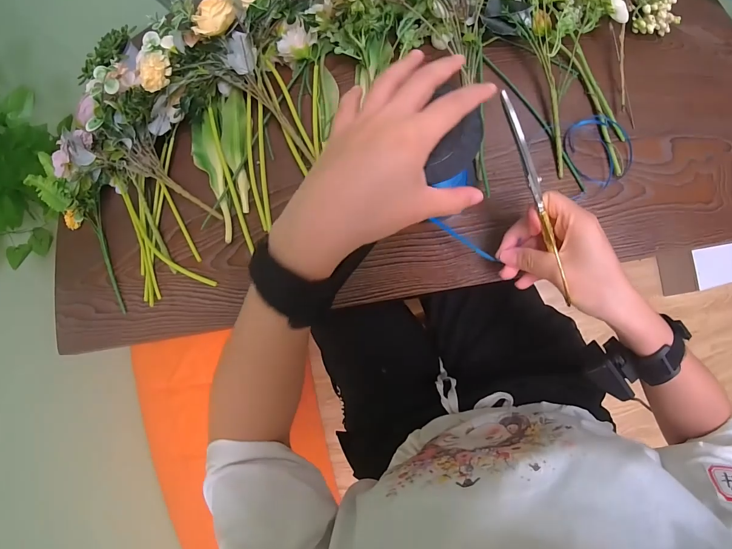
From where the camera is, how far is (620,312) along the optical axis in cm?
21.7

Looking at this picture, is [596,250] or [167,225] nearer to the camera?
[596,250]

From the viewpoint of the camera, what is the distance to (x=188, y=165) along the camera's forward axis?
43.7 centimetres

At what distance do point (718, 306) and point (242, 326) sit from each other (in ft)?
4.639

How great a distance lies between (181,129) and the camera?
43.5cm

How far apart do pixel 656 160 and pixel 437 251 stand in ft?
0.846

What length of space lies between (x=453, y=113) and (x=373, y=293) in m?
0.183

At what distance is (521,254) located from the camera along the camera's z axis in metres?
0.264

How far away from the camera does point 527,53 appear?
1.099 ft

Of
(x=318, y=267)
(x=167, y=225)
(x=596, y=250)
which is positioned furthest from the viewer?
(x=167, y=225)

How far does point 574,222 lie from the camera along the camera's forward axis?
229 millimetres

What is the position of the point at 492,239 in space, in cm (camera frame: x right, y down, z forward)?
(11.1, -3.2, 31.6)

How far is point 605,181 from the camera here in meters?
0.301

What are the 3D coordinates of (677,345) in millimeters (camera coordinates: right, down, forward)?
(241, 54, 213)

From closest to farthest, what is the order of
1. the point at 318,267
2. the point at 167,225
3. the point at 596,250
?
the point at 318,267
the point at 596,250
the point at 167,225

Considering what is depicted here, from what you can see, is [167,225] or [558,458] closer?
[558,458]

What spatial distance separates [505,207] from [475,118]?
10.4cm

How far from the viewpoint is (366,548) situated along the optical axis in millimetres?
192

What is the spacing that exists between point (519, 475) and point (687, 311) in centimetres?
115.6

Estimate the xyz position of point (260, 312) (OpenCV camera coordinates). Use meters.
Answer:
(-0.069, 0.024, 0.235)

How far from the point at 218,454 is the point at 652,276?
1.228 meters

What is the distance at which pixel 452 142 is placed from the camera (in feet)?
0.795
